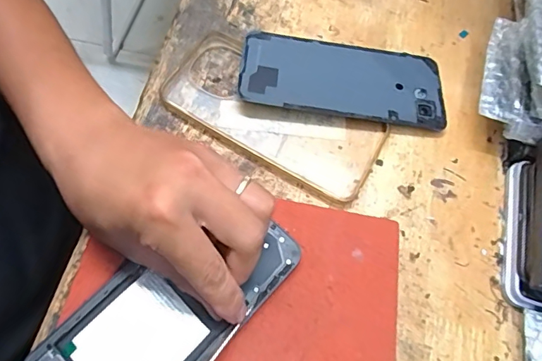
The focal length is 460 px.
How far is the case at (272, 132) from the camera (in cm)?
35.7
